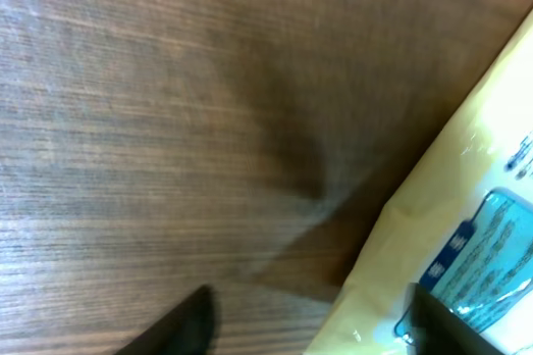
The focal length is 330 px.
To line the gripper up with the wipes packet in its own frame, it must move 17 millimeters up.
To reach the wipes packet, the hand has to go right.
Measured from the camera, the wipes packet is 104 millimeters away.
